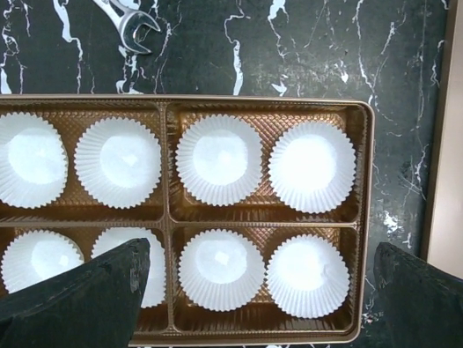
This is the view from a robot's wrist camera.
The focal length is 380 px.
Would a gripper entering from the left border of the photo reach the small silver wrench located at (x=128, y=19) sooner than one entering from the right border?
yes

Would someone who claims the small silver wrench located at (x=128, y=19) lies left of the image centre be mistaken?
no

